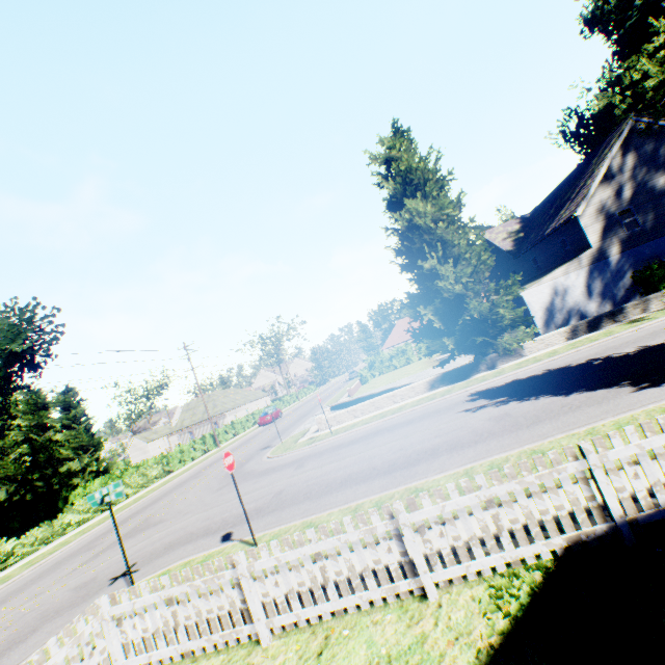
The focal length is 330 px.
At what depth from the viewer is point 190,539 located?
10.4 metres

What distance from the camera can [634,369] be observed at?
1005 centimetres

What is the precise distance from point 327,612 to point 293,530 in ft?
11.3

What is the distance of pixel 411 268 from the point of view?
20.4 metres

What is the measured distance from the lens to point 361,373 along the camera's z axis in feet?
145

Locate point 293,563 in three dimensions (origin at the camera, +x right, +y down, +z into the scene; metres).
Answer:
(-0.57, 3.36, 4.83)

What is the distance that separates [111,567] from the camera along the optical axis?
10.7 meters

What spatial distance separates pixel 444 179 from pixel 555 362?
39.4 ft

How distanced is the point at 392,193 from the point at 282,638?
21.2 metres

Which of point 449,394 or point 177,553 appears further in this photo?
point 449,394

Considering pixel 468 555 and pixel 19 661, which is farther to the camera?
pixel 19 661

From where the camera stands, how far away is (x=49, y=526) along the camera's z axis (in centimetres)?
1919

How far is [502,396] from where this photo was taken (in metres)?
12.8

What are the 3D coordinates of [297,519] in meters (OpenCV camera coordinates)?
(-0.93, 4.96, 8.84)

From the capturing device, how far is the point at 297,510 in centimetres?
941

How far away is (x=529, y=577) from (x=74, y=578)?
1410cm

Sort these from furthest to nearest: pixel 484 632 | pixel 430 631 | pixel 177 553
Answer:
pixel 177 553 > pixel 430 631 > pixel 484 632

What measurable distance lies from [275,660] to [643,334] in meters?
17.1

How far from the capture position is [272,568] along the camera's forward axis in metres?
4.88

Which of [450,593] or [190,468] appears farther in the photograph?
[190,468]

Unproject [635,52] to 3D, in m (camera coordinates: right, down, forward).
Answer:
(21.73, -20.09, 23.86)

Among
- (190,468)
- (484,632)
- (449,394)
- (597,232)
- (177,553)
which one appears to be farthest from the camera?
(190,468)

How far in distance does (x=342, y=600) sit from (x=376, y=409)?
50.4 feet
